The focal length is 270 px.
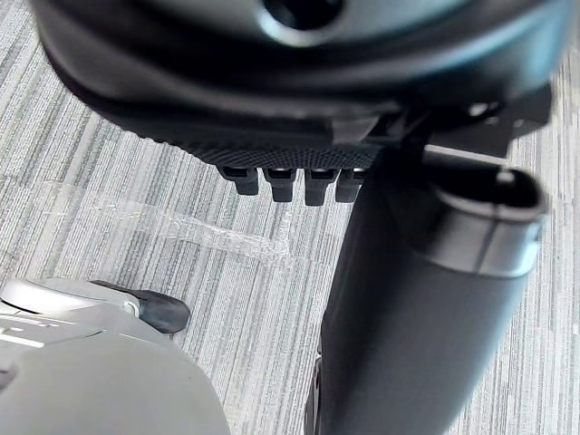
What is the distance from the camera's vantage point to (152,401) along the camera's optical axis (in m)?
0.143

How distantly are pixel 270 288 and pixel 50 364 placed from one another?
0.494 meters

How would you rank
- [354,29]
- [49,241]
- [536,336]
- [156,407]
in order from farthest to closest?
[536,336] > [49,241] > [156,407] > [354,29]

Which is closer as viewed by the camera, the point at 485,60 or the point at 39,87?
the point at 485,60

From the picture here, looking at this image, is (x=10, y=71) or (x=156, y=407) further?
(x=10, y=71)

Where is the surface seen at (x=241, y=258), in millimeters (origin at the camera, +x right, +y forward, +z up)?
(-136, 605, -60)

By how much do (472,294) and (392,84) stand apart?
34 millimetres

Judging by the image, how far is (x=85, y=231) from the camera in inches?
20.33

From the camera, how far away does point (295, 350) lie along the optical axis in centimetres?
62.0

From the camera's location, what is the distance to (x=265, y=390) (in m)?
0.588

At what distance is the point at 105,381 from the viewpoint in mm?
139

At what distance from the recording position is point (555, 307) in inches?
36.88

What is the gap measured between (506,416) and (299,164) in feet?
3.596

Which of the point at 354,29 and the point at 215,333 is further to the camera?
the point at 215,333

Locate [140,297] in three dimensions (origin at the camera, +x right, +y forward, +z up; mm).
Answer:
(-311, 523, -127)

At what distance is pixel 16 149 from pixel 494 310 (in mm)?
747

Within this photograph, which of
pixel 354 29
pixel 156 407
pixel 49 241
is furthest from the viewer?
pixel 49 241

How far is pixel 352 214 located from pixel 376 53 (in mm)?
27

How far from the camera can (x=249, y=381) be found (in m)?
0.580

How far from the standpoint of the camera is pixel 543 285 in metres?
0.928

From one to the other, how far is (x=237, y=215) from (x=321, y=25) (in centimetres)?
59.4

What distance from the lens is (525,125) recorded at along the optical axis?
4.4cm

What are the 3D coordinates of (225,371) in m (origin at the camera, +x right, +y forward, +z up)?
(-0.161, 0.568, -0.292)
